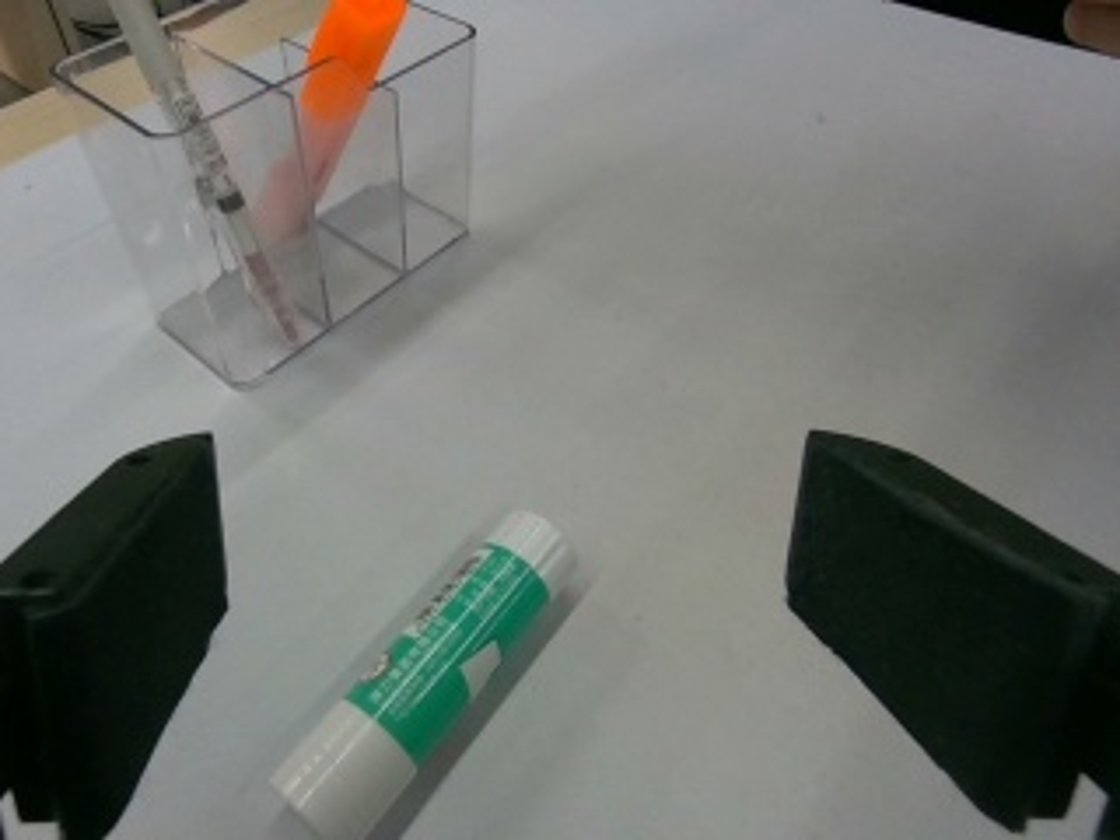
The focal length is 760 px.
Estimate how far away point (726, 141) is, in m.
0.374
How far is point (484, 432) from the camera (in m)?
0.261
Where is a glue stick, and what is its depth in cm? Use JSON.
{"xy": [348, 771], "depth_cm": 17.1}
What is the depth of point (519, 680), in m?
0.207
